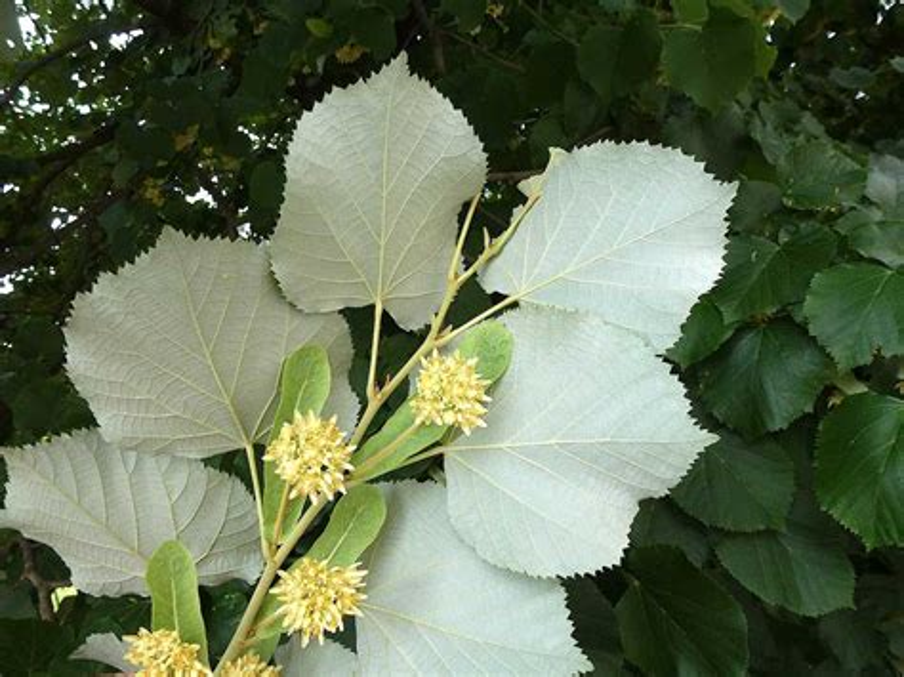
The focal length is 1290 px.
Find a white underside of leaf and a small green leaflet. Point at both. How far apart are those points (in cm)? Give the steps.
White underside of leaf: at (191, 348), depth ≈ 47.3 cm
Small green leaflet: at (292, 401), depth ≈ 46.1 cm
Offset across the image ≈ 4.3 cm
Depth offset = 47.3 - 46.1 = 1.2 cm
Distance = √(offset across the image² + depth offset²) = √(4.3² + 1.2²) = 4.5 cm
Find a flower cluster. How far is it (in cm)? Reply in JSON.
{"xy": [319, 597], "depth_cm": 43.7}
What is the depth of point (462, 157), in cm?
47.8
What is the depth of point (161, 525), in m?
0.48
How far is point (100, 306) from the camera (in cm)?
46.2
